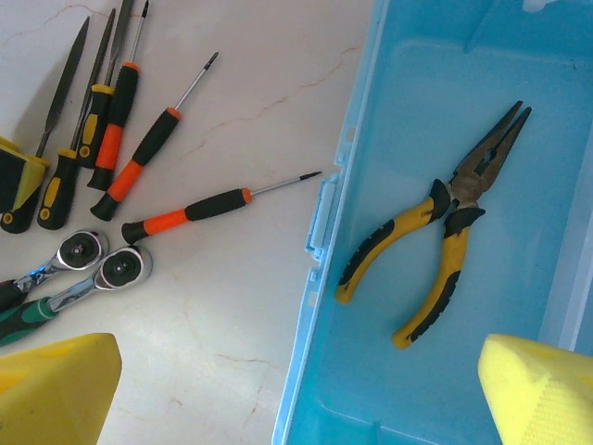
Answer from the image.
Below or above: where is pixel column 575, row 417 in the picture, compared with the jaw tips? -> below
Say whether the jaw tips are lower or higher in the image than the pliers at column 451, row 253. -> lower
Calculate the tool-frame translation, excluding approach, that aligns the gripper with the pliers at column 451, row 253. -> right by 0.090m, then down by 0.040m
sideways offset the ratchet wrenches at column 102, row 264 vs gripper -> left by 0.138m
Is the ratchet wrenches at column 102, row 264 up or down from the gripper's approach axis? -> down
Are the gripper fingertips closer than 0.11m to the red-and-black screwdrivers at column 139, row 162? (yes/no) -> no
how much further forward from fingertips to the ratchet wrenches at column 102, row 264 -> approx. 0.143m
